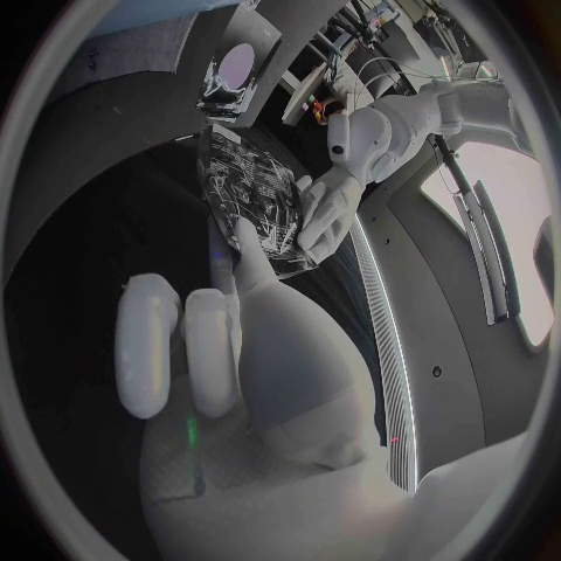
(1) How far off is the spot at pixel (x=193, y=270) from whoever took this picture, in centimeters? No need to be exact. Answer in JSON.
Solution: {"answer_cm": 50}
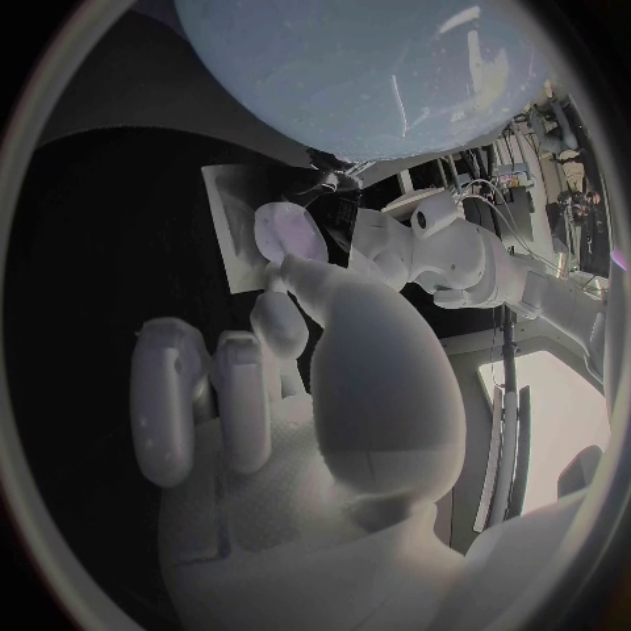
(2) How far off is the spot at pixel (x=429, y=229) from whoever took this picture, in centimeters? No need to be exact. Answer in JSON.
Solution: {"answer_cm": 18}
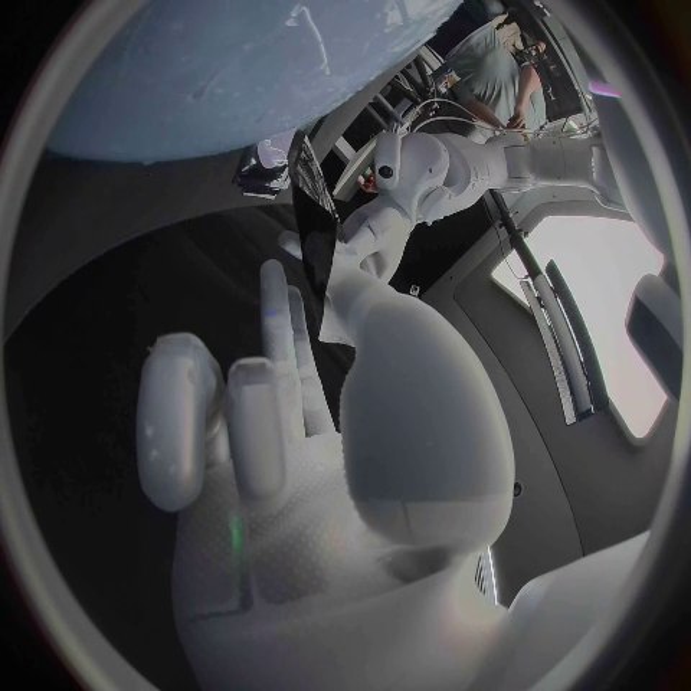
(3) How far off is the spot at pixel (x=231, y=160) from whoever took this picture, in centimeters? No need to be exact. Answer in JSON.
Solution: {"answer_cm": 21}
